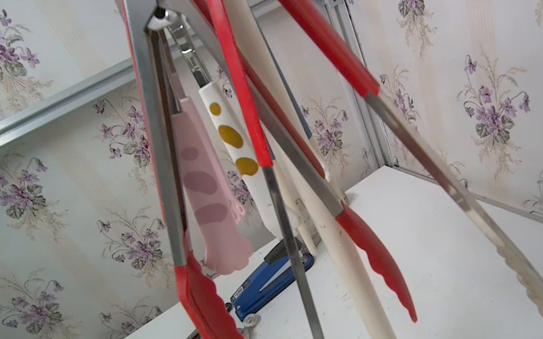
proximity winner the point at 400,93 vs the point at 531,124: The point at 531,124
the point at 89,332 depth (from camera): 73 cm
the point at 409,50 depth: 59 cm
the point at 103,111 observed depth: 67 cm
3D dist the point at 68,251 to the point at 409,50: 71 cm
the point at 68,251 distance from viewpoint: 69 cm
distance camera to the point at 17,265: 68 cm
